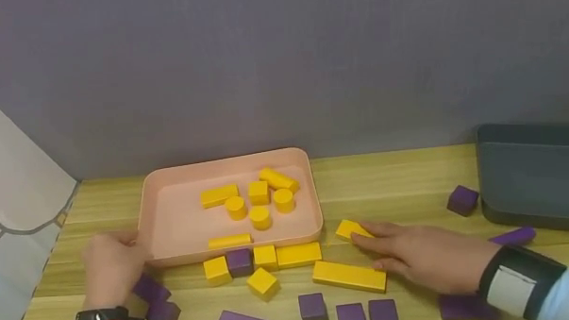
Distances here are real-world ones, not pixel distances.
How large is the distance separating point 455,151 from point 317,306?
0.359 metres

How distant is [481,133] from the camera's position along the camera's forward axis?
0.667 m

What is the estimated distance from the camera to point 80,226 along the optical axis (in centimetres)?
67.8

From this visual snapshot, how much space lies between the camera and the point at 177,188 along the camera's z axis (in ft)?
2.265

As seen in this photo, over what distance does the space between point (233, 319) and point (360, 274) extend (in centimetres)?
17.1

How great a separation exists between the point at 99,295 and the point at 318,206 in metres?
0.317

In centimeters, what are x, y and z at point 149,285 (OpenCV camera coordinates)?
(-18.3, 18.8, 56.6)

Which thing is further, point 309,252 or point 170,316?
point 309,252

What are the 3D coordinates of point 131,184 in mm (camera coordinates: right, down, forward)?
(-266, 48, 723)

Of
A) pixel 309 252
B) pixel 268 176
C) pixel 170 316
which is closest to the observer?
pixel 170 316

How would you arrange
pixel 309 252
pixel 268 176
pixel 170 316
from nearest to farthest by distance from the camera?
pixel 170 316, pixel 309 252, pixel 268 176

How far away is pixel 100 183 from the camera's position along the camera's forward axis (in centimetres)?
73.3

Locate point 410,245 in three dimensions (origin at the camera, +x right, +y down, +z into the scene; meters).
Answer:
(0.142, 0.109, 0.497)

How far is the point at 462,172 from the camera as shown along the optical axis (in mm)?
656

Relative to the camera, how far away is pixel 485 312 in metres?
0.507

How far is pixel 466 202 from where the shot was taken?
59.9 cm

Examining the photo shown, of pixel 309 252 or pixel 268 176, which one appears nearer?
pixel 309 252

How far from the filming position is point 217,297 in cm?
55.5

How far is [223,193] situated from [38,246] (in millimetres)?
293

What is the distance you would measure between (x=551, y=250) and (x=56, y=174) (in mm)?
734

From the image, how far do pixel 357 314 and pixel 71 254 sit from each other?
0.438m

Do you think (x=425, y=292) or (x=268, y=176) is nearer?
(x=425, y=292)

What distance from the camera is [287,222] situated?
0.636 m
